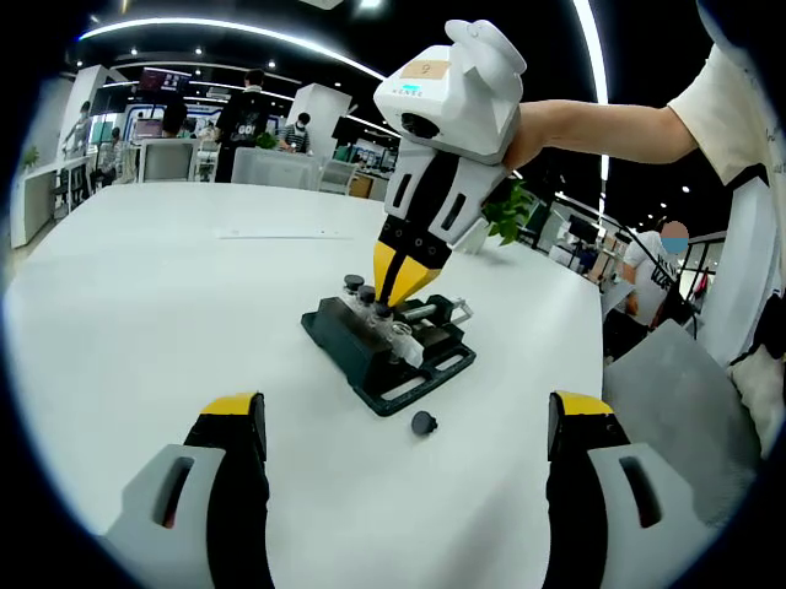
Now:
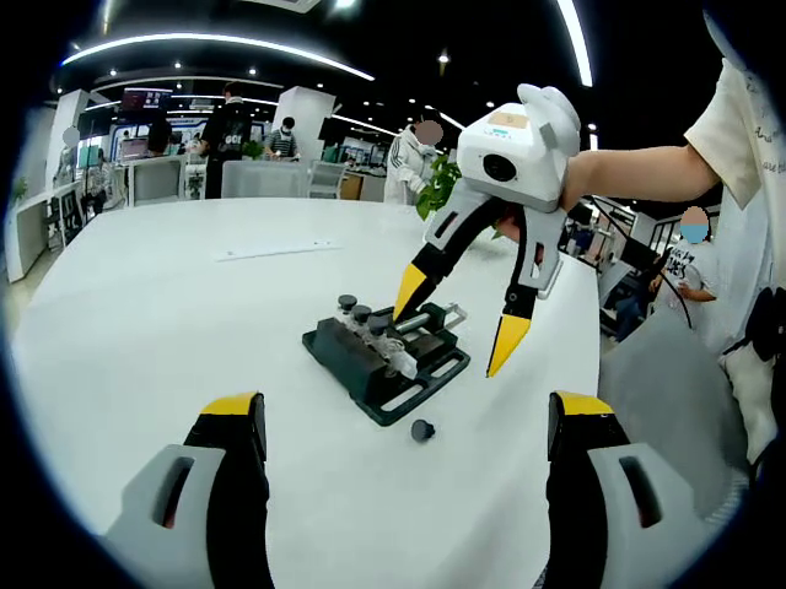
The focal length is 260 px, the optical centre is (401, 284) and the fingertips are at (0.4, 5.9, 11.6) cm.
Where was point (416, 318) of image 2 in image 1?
[422, 308]
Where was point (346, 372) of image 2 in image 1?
[346, 356]
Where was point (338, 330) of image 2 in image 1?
[341, 310]
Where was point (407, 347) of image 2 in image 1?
[414, 333]
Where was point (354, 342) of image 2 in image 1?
[357, 324]
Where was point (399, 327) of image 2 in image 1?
[404, 314]
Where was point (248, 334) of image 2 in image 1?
[246, 311]
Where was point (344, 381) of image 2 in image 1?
[343, 365]
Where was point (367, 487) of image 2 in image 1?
[362, 481]
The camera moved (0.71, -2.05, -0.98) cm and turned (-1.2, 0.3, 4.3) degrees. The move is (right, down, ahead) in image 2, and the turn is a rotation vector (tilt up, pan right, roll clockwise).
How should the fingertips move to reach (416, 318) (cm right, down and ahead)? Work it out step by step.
Match in image 1: (422, 308)
Lens distortion: small
With the camera's turn undone = (422, 308) rotated by (1.2, -0.3, -4.3) degrees = (422, 301)
Parallax in y = 301 - 318 = -17 px
Pixels from centre = 301 - 284 = 17 px
Depth = (focal length × move down - pixels from centre × move ahead) / parallax = (260 × (-2.05) - 17 × (-0.98)) / (-17) = (-533 - (-16.66)) / (-17) = -516.34 / (-17) = 30.4 cm
Right of the camera = (x - centre x) × depth / focal length = (416 - 401) × 30.4 / 260 = 1.8 cm
Down from the camera = (y - centre y) × depth / focal length = (318 - 284) × 30.4 / 260 = 4.0 cm
From the fingertips = (right, down, depth) - fingertips = (1.8, 4.0, 30.4) - (0.4, 5.9, 11.6) = (1.4, -1.9, 18.8) cm
If I closed now, would that point be between the fingertips? no
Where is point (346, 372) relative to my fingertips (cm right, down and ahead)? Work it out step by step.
Match in image 1: (346, 356)
Lens distortion: too large to triangulate
Estimated depth ≈ 21.3 cm
Right of the camera ≈ -4.8 cm
Down from the camera ≈ 7.7 cm
From the fingertips = (right, down, depth) - fingertips = (-4.8, 7.7, 21.3) - (0.4, 5.9, 11.6) = (-5.2, 1.8, 9.7) cm
If I closed now, would that point be between the fingertips? no
